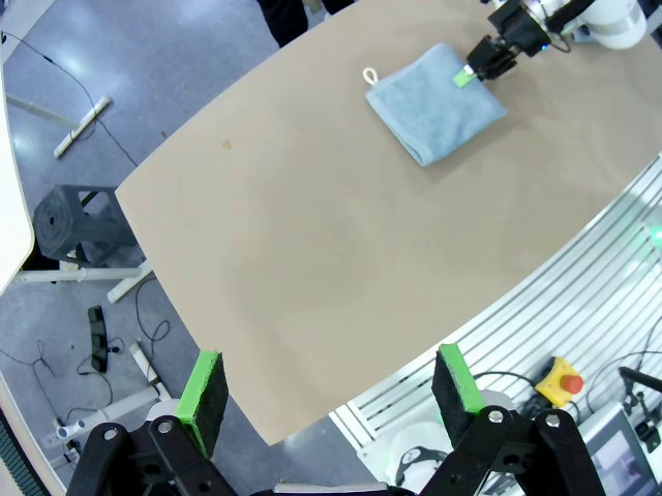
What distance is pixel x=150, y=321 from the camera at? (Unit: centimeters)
About 165.0 cm from the camera.

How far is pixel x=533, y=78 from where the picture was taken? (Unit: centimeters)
Pixel x=533, y=78 sits about 56.7 cm away.

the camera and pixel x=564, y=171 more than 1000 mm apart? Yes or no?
No

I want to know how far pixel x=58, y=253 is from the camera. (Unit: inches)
The depth is 52.1 in.

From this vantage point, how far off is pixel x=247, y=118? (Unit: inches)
I'd estimate 25.6 in.

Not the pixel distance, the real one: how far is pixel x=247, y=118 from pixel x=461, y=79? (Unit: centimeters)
About 38.5 cm apart.

